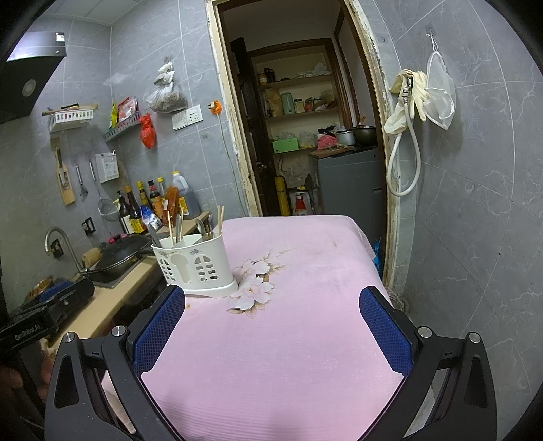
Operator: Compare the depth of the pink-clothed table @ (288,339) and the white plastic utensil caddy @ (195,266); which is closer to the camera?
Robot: The pink-clothed table
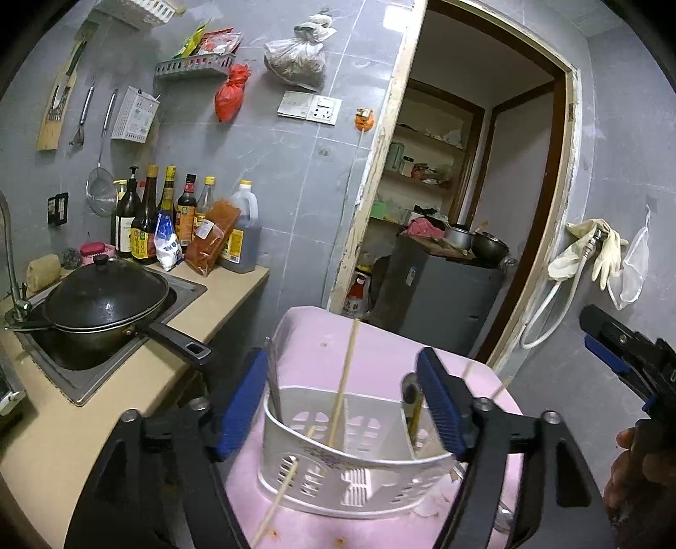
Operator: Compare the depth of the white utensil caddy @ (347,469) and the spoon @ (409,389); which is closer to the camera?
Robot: The white utensil caddy
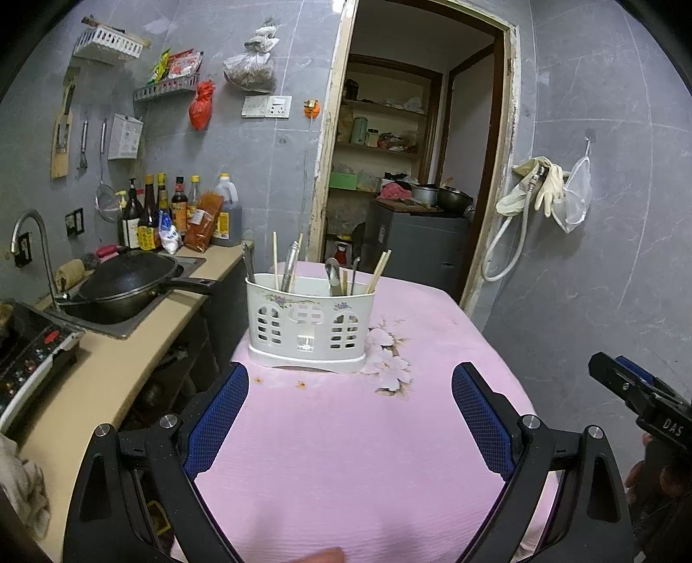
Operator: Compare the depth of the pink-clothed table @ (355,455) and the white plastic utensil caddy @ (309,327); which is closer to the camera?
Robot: The pink-clothed table
